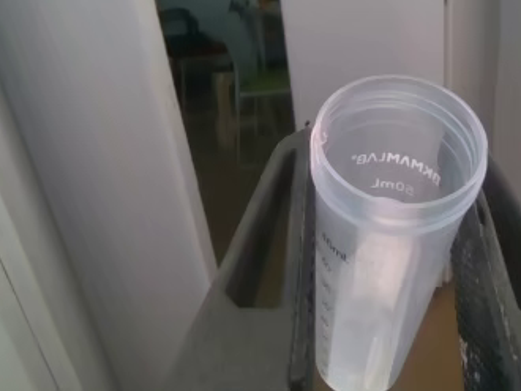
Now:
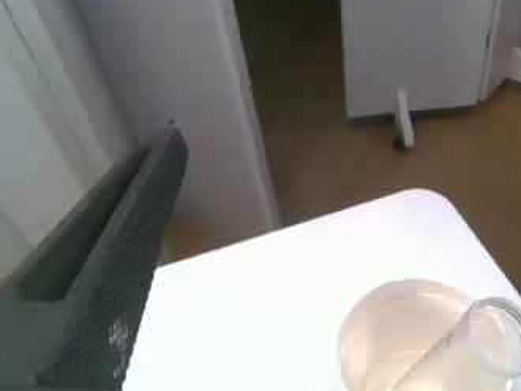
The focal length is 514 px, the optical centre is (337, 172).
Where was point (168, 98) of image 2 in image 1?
[142, 312]
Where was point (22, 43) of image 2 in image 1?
[8, 284]
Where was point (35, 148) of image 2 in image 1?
[5, 382]
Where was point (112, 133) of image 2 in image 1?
[85, 354]
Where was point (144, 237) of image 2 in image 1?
on the gripper
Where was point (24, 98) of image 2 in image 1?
[2, 335]
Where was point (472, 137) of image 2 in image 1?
[442, 318]
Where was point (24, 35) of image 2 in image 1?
[11, 277]
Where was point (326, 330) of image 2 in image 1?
out of view
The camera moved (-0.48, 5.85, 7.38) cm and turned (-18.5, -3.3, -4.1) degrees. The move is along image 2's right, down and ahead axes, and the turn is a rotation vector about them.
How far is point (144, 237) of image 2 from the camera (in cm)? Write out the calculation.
Same point in image 1: it moves with the camera, so can't triangulate
Depth by eye ≈ 10.0 cm
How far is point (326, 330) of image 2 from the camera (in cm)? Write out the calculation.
Same point in image 1: out of view, so can't triangulate
Depth by eye ≈ 32.4 cm
